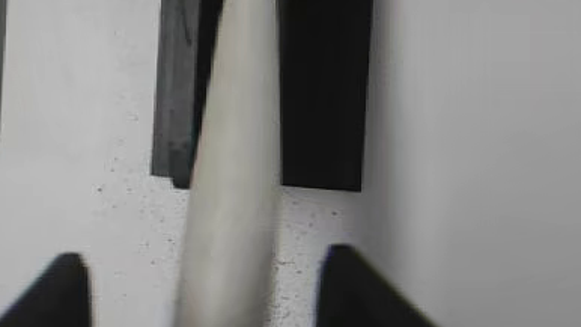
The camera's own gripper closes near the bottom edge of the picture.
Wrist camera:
Along the gripper's forward direction, how far do the fingertips have left to the holder at (324, 3)?
16.4cm
quick check: the holder at (324, 3) left or right of the tool tip
Right
